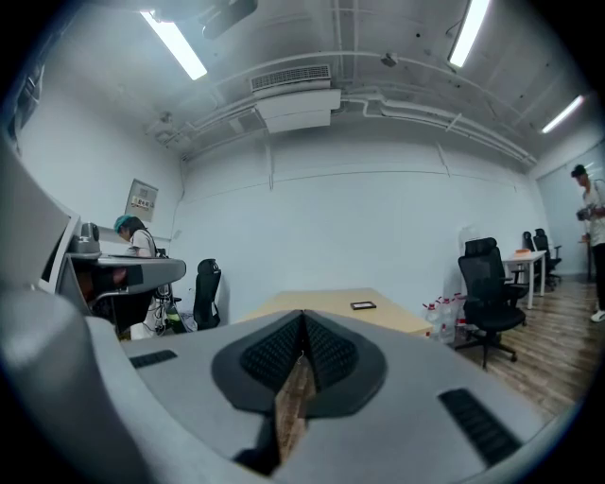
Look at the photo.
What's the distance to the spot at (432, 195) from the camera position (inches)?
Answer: About 52.7 in.
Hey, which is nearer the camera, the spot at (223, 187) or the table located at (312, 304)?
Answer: The table located at (312, 304).
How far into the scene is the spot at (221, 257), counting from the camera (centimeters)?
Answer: About 160.1 cm.
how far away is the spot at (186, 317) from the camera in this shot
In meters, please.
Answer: About 1.096 m.
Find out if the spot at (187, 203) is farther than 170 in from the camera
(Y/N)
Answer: N.
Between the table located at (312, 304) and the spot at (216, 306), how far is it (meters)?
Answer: About 1.124 m.
